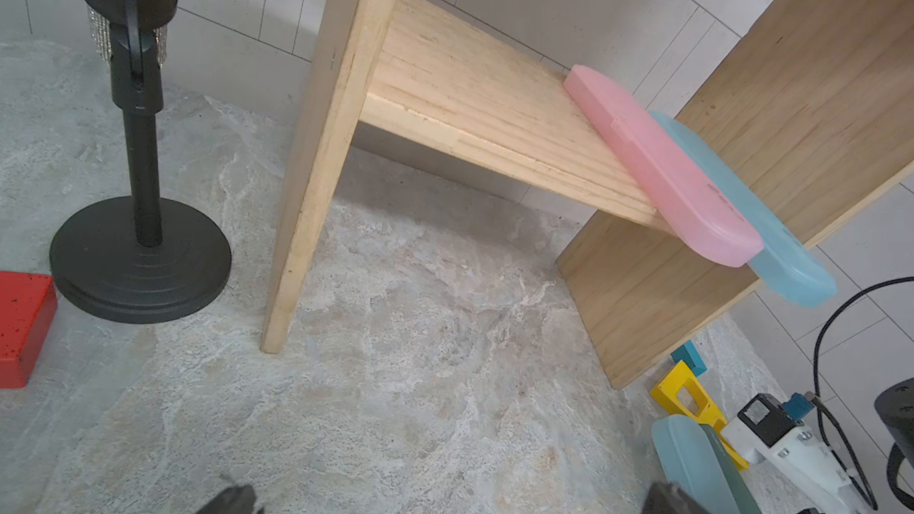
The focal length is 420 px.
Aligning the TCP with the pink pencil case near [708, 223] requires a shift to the right.
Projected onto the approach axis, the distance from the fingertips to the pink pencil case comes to 18.5 cm.
